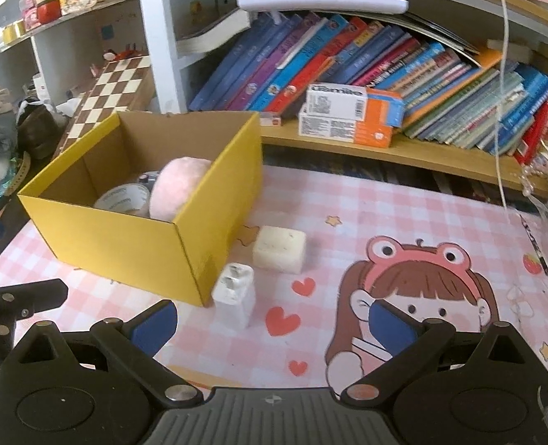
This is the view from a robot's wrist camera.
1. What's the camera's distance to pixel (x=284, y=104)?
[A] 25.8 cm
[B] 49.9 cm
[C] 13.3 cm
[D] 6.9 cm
[B] 49.9 cm
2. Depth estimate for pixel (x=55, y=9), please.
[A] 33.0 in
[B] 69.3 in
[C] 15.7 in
[C] 15.7 in
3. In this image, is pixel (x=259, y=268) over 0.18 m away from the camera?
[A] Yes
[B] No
[A] Yes
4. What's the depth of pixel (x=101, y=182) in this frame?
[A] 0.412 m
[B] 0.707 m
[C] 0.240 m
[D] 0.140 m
[A] 0.412 m
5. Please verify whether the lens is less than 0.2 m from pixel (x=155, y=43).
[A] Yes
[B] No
[B] No
